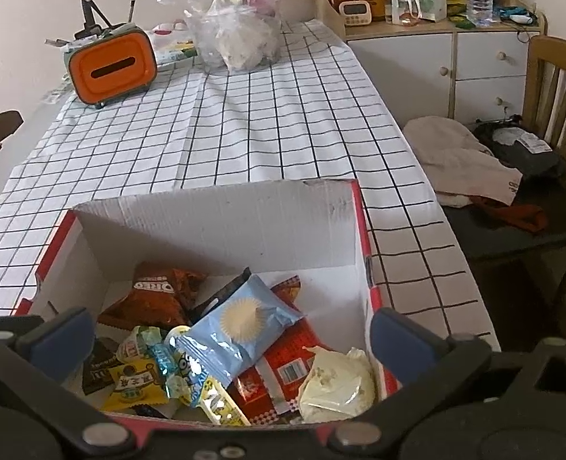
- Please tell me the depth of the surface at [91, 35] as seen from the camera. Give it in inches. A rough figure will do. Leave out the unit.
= 32
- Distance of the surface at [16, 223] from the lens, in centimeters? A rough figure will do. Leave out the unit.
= 56
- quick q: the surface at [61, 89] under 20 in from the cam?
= No
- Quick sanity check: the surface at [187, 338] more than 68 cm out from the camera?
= No
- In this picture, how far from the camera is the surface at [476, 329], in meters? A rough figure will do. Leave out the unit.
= 0.36
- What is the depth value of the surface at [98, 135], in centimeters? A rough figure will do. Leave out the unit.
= 75
